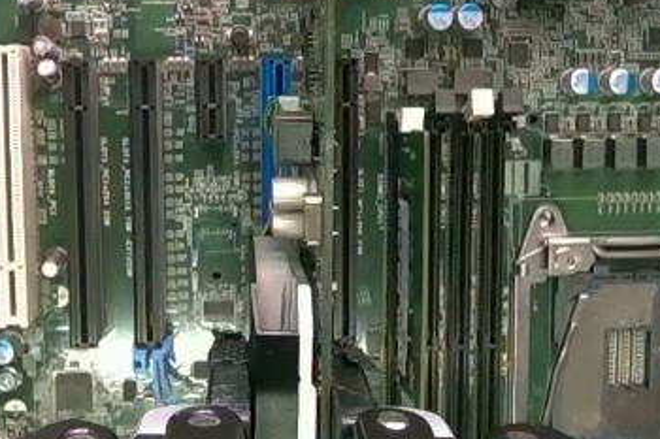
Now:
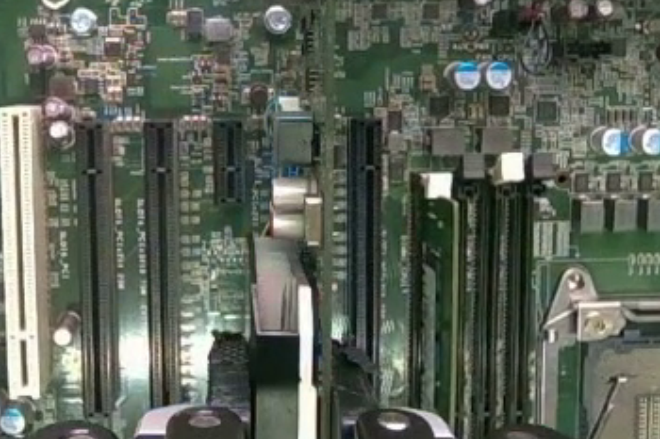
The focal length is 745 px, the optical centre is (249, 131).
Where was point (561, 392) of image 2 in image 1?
[533, 327]
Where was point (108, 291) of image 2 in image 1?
[94, 226]
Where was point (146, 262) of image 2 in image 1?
[130, 199]
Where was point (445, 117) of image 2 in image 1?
[420, 59]
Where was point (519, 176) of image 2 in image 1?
[489, 111]
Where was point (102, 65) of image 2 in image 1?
[89, 7]
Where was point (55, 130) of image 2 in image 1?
[43, 68]
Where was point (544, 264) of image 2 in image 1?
[516, 202]
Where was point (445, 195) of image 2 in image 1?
[418, 128]
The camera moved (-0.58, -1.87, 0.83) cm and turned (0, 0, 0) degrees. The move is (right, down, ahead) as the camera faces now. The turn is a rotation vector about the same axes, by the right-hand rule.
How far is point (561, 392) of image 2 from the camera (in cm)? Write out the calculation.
Match in image 1: (533, 327)
Lens distortion: small
Corrected for the turn = (533, 327) rotated by (0, 0, 0) degrees = (533, 327)
Parallax in y = 327 - 392 = -65 px
Pixels from centre = 327 - 131 = 196 px
Depth = (focal length × move down - pixels from centre × move ahead) / parallax = (745 × (-1.87) - 196 × 0.83) / (-65) = (-1393.15 - 162.68) / (-65) = -1555.83 / (-65) = 23.9 cm
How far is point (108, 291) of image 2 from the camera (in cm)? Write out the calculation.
Match in image 1: (94, 226)
Lens distortion: small
Corrected for the turn = (94, 226) rotated by (0, 0, 0) degrees = (94, 226)
Parallax in y = 226 - 291 = -65 px
Pixels from centre = 226 - 131 = 95 px
Depth = (focal length × move down - pixels from centre × move ahead) / parallax = (745 × (-1.87) - 95 × 0.83) / (-65) = (-1393.15 - 78.85) / (-65) = -1472 / (-65) = 22.6 cm
